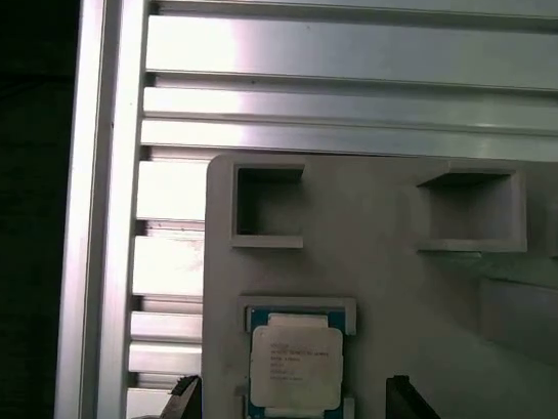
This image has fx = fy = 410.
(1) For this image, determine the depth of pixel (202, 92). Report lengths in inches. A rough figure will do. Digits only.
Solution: 9
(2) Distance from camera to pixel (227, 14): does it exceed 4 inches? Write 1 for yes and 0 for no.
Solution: 1
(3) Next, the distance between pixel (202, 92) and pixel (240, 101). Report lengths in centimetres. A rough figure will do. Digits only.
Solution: 2
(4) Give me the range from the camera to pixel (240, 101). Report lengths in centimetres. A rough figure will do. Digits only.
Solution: 22
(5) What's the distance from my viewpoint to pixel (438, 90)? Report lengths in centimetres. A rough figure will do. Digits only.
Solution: 22
